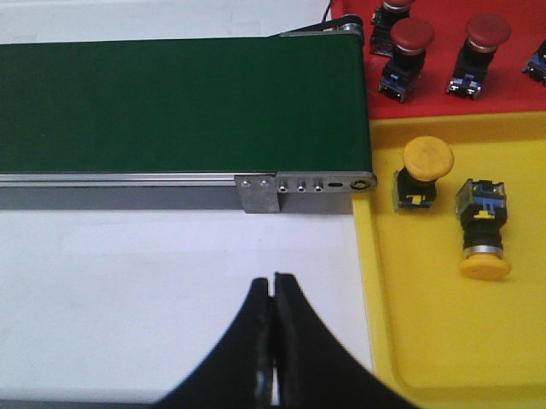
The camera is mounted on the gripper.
Which side edge of the frame is the yellow tray at <459, 341> farthest from: left or right?
Answer: Left
Should a person facing the camera turn left to look at the red tray at <508, 91>?
Answer: Yes
After applying np.flipud to the image, which would appear lower, the red button at <488, 30> or the yellow button at <427, 155>?
Answer: The red button
